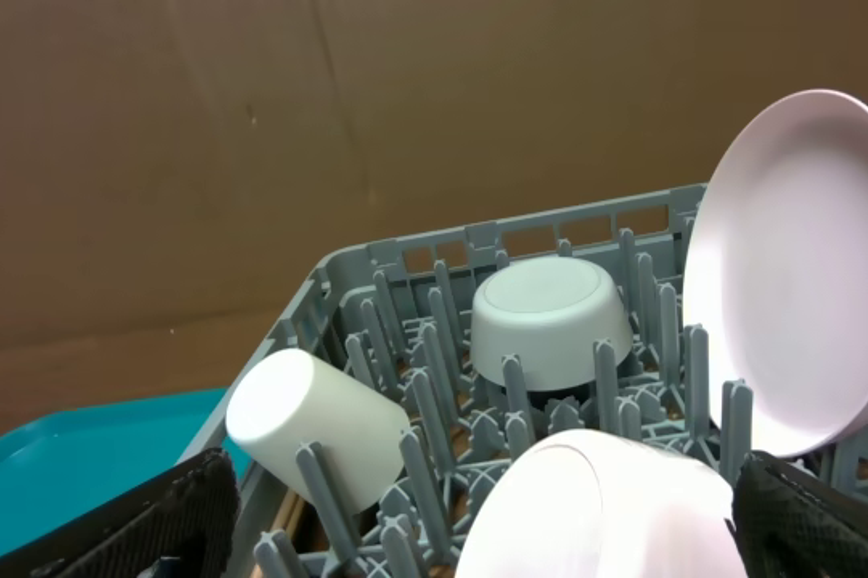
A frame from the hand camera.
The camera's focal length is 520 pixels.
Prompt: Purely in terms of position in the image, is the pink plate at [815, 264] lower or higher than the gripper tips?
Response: higher

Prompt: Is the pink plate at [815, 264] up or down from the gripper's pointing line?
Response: down

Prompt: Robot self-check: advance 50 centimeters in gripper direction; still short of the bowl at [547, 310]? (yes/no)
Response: no

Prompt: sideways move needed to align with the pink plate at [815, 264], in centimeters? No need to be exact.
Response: right 17 centimeters

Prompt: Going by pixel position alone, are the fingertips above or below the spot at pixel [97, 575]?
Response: above

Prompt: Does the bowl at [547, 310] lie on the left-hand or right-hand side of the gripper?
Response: right

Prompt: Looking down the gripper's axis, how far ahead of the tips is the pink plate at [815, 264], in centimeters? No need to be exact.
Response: 18 centimeters

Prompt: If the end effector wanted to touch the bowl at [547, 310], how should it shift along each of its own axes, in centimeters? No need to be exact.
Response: right 4 centimeters, down 8 centimeters and forward 21 centimeters

